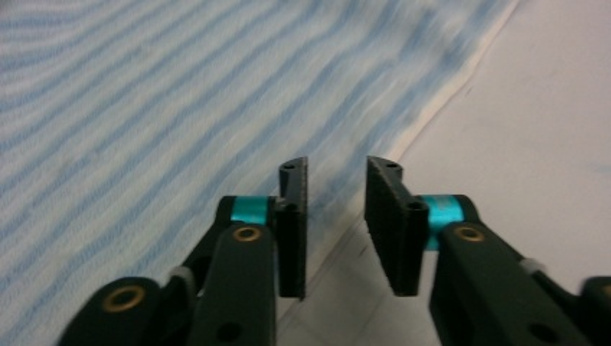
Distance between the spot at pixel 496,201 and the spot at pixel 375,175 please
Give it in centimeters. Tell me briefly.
Approximately 5.8 cm.
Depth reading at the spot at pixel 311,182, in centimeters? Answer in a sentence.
It's about 12.4 cm away.
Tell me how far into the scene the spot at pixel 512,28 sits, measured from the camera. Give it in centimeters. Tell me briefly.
Depth: 15.6 cm.
